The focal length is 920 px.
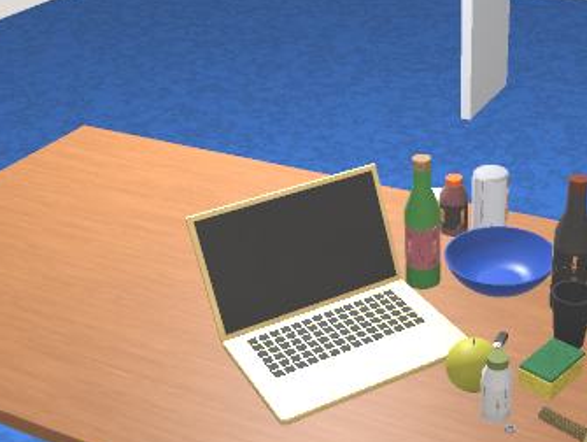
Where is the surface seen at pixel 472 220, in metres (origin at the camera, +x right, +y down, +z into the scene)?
(0.332, -0.002, 1.689)

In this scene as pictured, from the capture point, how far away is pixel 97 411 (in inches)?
53.15

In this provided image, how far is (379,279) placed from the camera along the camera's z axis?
1.544m

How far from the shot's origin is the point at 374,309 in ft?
4.887

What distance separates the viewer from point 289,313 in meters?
1.488

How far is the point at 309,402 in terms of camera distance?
1302 mm

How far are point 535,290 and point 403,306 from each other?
230mm

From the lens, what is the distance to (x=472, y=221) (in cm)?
169.0

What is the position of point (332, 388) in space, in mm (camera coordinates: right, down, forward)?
(56, 243, 1325)

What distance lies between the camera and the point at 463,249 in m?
1.586

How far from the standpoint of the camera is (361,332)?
1436 millimetres

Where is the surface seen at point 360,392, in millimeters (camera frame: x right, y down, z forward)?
(96, 248, 1316)

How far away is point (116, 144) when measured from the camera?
2177mm
